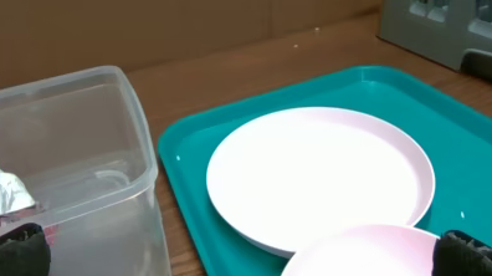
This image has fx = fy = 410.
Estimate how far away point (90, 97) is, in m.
0.357
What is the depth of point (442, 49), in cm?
52.2
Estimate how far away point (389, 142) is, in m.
0.372
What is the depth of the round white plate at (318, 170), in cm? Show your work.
Actual size ≈ 18.3 cm
Opposite edges: (213, 202), (420, 148)
Apparent size = √((420 - 213)² + (202 - 148)²) = 214 px
Depth = focal length × actual size / apparent size = 410 × 18.3 / 214 = 35.1 cm
